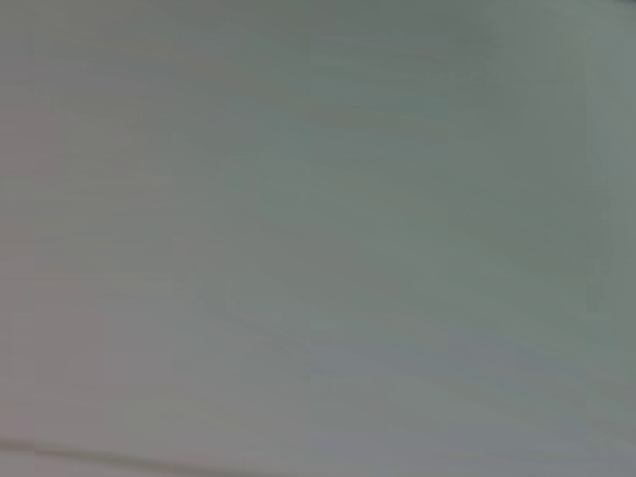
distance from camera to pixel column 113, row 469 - 0.33 m
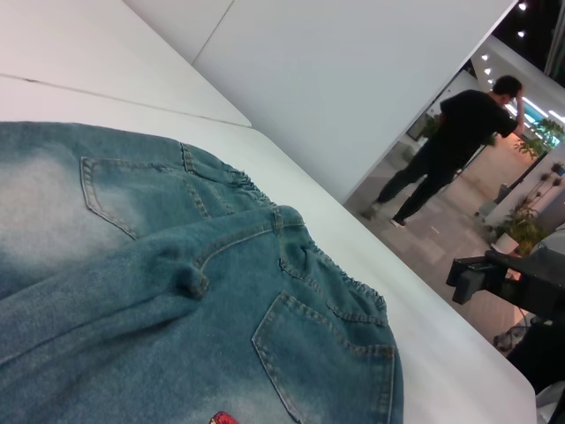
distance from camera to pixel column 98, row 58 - 0.67 m
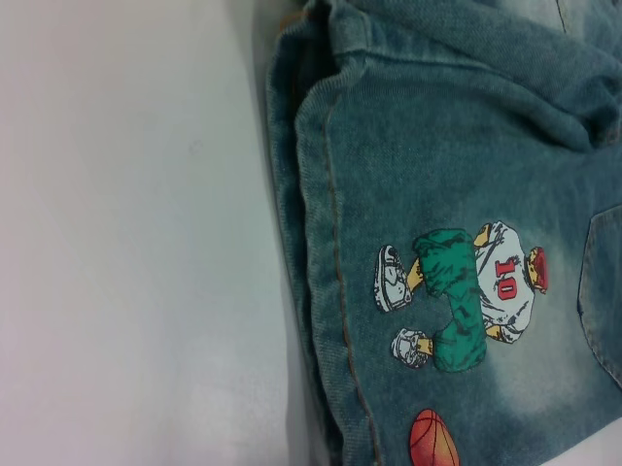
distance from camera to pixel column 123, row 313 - 0.14 m
